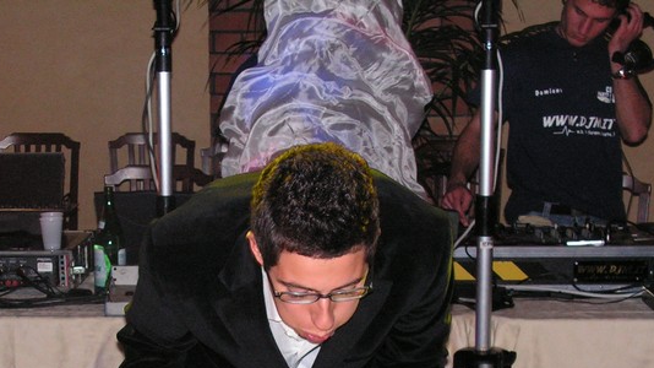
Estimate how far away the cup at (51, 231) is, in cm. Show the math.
Endpoints: (51, 210), (51, 251)
Real span ≈ 11.3 cm
Apparent span = 251 − 210 = 41 px
Focal length ≈ 1500 px
Depth = focal length × real span ÷ apparent span = 1500 × 11.3 ÷ 41 = 413.4 cm
